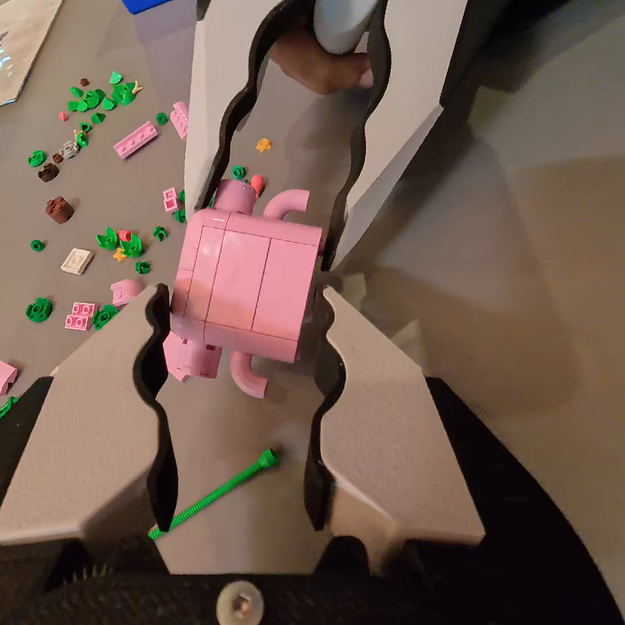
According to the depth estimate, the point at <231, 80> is 13.6 cm from the camera.
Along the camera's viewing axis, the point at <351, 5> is 16.5 cm out.
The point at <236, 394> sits 17.7 cm from the camera.
